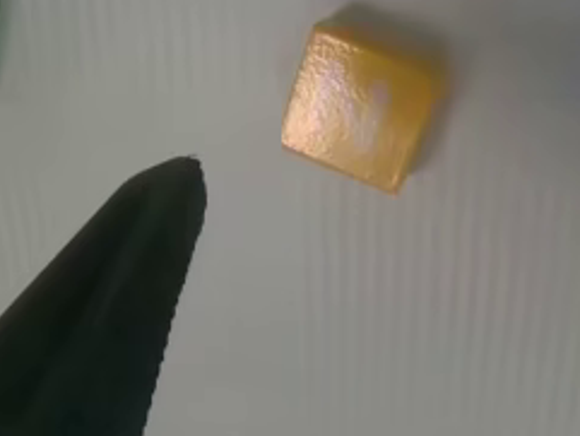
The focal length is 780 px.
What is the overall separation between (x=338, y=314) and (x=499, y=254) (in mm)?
47

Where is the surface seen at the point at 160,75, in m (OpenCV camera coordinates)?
(-0.030, -0.034, 0.199)

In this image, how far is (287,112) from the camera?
174 mm

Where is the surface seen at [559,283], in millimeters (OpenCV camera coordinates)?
(67, 16, 185)

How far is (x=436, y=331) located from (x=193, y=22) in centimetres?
9.7

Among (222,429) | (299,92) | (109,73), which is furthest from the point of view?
(222,429)

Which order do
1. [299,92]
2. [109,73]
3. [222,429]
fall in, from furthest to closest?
[222,429], [109,73], [299,92]

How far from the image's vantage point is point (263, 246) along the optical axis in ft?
0.682

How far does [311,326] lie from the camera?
0.213 m

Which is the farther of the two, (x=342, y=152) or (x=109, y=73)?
(x=109, y=73)

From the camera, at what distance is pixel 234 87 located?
0.194m

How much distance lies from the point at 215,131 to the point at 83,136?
0.036 m

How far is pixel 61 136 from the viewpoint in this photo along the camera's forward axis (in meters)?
0.215

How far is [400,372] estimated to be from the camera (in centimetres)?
20.9

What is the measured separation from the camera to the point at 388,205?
0.632 ft

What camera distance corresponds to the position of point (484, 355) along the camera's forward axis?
19.9 cm

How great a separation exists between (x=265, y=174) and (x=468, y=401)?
0.265 feet

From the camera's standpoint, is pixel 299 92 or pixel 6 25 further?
pixel 6 25

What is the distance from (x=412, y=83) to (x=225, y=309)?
0.089m

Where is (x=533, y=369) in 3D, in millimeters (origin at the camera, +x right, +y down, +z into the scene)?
(64, 40, 196)

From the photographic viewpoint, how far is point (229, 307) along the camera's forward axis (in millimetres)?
218

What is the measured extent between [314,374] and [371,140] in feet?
0.255
